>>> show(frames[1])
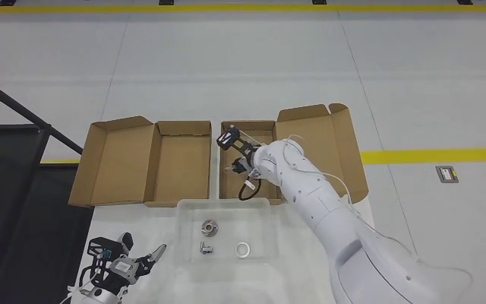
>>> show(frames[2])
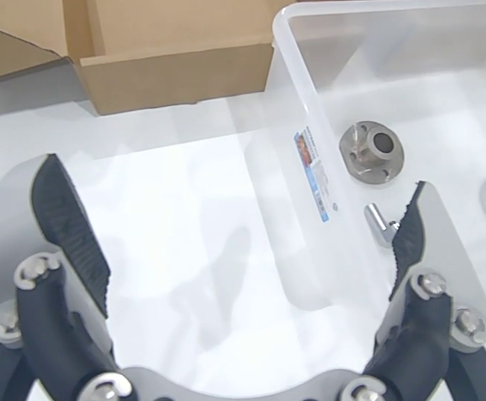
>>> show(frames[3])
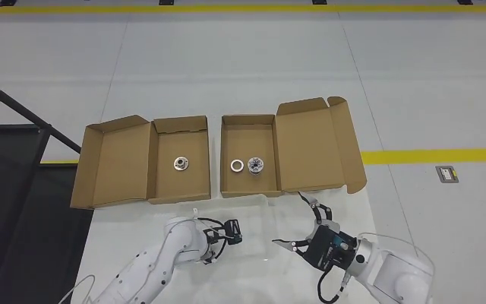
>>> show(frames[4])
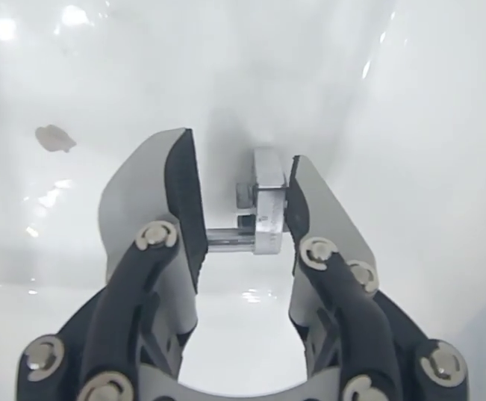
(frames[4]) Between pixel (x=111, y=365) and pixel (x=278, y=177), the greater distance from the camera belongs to pixel (x=278, y=177).
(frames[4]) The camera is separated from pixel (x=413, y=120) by 5.3 inches.
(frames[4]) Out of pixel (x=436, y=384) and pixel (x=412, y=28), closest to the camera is pixel (x=436, y=384).
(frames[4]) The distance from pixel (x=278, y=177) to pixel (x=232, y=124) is 1.0 inches.
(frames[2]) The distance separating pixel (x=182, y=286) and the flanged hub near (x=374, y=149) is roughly 7.3 inches.
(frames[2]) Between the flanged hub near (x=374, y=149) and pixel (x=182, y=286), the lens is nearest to pixel (x=182, y=286).
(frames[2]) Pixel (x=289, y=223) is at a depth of 11.0 inches.
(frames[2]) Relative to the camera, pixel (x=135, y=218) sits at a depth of 10.1 inches.
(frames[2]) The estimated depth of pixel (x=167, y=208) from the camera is 10.4 inches.
